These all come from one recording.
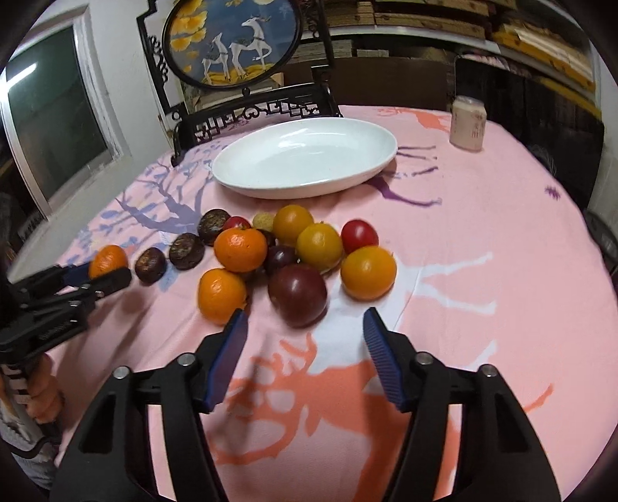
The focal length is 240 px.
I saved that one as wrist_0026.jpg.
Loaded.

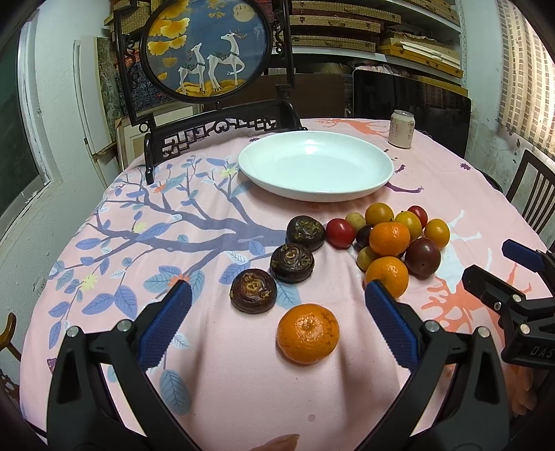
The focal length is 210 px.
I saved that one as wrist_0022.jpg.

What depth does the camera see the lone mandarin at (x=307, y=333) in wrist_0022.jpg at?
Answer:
12.6 centimeters from the camera.
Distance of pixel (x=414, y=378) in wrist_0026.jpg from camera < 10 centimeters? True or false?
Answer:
true
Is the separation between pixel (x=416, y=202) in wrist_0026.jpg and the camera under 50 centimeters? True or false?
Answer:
true
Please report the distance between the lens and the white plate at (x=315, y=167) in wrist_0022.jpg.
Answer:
Roughly 35.8 centimeters from the viewpoint.
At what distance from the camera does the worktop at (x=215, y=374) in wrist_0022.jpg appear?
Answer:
Looks like 12.7 centimeters.
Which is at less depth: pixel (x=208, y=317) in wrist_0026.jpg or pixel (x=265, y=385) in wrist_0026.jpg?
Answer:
Closer: pixel (x=265, y=385) in wrist_0026.jpg
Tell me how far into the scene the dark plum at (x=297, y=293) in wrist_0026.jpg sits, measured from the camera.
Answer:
About 14.3 centimeters from the camera.
